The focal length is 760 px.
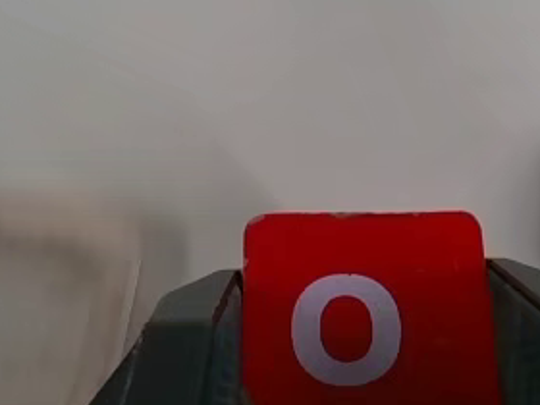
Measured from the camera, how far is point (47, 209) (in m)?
0.15

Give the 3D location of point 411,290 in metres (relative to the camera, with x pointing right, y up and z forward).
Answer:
(0.018, -0.011, 0.095)

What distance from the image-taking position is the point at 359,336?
94 mm

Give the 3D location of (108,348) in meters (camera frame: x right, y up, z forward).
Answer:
(-0.028, -0.025, 0.134)

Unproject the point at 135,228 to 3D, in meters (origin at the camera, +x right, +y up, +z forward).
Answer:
(-0.025, -0.005, 0.145)

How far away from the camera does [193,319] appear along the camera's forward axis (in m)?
0.08

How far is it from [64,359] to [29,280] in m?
0.02

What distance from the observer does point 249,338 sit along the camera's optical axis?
0.10 metres

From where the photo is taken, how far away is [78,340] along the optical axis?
136mm

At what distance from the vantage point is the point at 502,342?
3.52 inches

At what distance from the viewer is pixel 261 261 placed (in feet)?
0.32

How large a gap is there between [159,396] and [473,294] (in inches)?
1.76

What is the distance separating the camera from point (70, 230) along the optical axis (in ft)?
0.47

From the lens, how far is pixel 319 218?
3.92 inches
